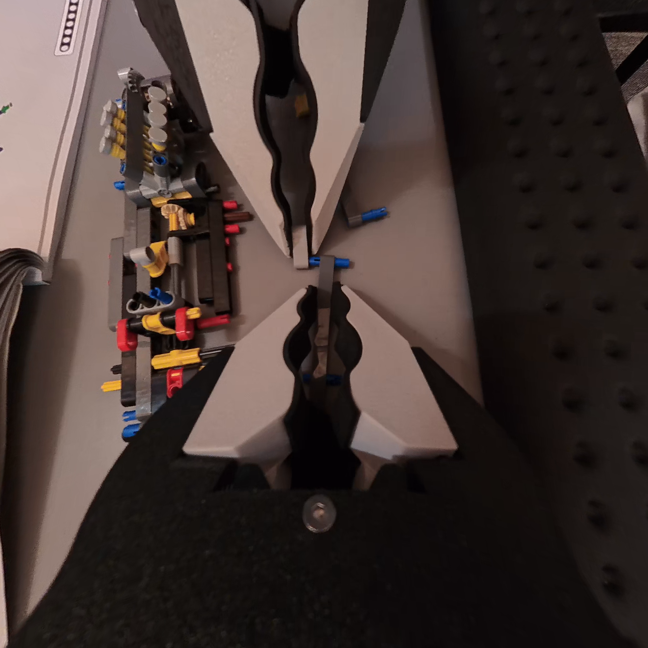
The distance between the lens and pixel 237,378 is 3.3 inches.
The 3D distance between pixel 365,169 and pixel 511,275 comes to 4.1 inches.
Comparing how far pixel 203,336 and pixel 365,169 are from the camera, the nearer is pixel 203,336.
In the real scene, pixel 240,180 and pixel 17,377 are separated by 6.1 inches, point to point.
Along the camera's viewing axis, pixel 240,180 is 4.9 inches out.
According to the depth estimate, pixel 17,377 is 5.6 inches from the camera.
